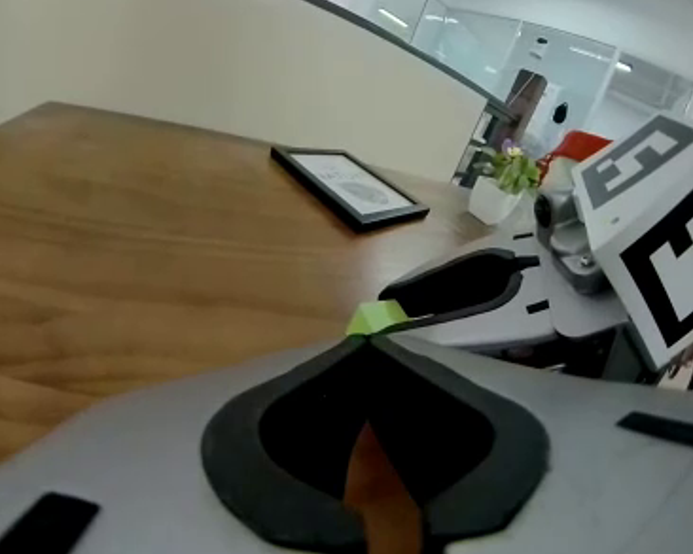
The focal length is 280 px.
Of the green block at <373, 320> and the surface at <595, 31>, the one in front from the camera's view is the green block at <373, 320>.
In this image, the depth of the surface at <373, 299> is roughly 23.6 centimeters.
Seen from the camera, of the surface at <601, 6> and the surface at <144, 363> the further one is the surface at <601, 6>.
Subtracting the depth of the surface at <360, 210> from that of the surface at <459, 44> gives 248.7 centimeters.
The surface at <195, 150> sits 32.6 centimeters from the camera.
The 3D distance between the green block at <373, 320> and the surface at <373, 299> comes to 6.0 centimeters.
Measured in 3D, the distance from the surface at <144, 363> to the surface at <195, 150> is 29.4 centimeters.
As the crow flies, the surface at <595, 31> to the surface at <601, 6> is 30.4 centimeters.
